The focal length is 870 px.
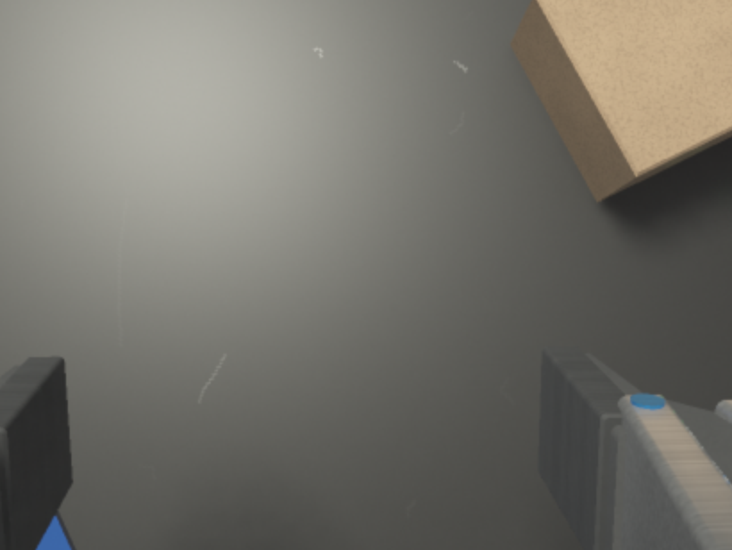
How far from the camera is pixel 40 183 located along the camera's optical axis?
247 mm

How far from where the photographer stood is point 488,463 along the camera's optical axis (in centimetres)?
24.1

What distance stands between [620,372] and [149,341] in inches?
5.15

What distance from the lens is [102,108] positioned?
0.250 metres

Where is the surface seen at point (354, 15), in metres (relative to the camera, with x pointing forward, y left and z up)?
(0.253, 0.003, 0.077)

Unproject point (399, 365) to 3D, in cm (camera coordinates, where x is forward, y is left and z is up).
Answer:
(24.3, -0.9, -2.5)

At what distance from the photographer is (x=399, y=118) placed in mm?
250

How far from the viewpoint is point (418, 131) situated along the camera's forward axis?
250 mm

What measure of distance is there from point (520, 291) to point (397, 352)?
0.126ft

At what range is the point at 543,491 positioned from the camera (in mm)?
241

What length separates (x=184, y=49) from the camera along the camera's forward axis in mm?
251

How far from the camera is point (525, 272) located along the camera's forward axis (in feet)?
0.808
